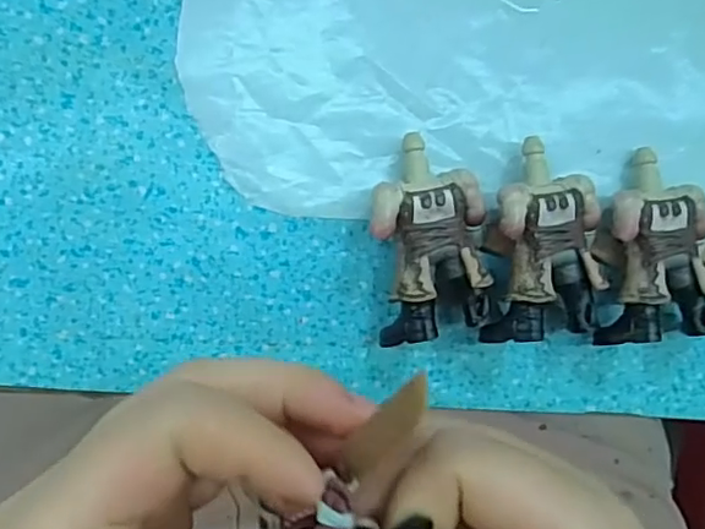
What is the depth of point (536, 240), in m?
0.198
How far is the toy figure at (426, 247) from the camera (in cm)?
20.6
